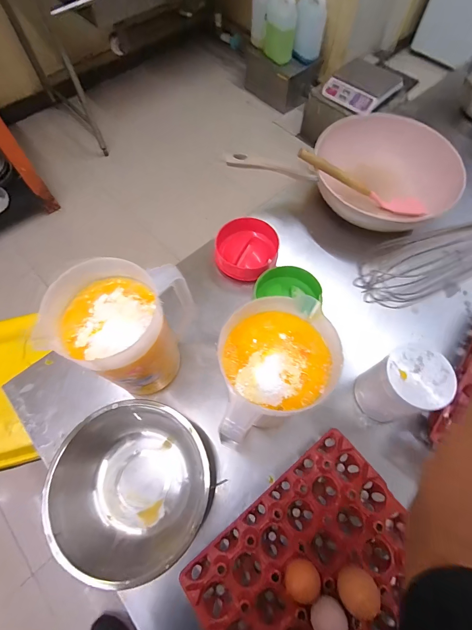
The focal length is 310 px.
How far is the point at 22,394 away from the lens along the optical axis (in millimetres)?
528

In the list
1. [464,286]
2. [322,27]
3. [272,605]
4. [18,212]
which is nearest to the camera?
[272,605]

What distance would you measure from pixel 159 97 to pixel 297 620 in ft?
8.93

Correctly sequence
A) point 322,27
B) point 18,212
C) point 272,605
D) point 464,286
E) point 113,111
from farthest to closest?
point 113,111 > point 322,27 > point 18,212 > point 464,286 > point 272,605

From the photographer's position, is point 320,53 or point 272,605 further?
point 320,53

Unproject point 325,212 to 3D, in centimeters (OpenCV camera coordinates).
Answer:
(20.0, -22.6, 69.1)

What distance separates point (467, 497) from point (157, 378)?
38.1 cm

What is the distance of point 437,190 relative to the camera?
678 mm

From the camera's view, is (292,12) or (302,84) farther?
(302,84)

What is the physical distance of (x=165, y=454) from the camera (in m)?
0.49

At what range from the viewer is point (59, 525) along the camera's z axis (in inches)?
15.75

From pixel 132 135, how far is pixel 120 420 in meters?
2.15

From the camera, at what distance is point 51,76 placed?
78.68 inches

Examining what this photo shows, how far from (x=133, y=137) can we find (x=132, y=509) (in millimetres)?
2221

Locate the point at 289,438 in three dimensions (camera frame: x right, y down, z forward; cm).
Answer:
(9.0, 20.5, 51.8)

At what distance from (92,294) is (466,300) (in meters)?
0.67

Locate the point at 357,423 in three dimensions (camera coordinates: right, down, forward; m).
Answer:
(0.205, 0.183, 0.525)

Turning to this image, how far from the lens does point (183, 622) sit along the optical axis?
0.43 m

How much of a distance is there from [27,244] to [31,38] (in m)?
1.22

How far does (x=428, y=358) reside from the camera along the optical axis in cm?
42.3

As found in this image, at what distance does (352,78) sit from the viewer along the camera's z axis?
73.84 inches

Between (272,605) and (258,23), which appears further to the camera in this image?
(258,23)

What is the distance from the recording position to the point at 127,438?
50.2 centimetres
